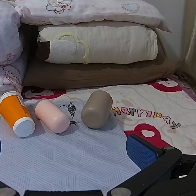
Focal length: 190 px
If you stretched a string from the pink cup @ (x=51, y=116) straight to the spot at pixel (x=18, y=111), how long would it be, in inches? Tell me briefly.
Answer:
Roughly 3.6 inches.
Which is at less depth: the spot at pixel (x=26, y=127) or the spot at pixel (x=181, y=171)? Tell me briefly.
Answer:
The spot at pixel (x=181, y=171), by the look of it.
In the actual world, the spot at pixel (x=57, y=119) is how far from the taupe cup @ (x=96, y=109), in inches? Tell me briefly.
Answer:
My estimate is 4.2 inches.
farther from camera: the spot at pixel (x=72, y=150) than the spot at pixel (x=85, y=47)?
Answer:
no
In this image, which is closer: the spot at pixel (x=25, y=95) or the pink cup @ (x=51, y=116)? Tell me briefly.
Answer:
The pink cup @ (x=51, y=116), by the look of it.
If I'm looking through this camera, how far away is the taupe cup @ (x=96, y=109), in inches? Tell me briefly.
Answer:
Roughly 20.6 inches from the viewpoint.
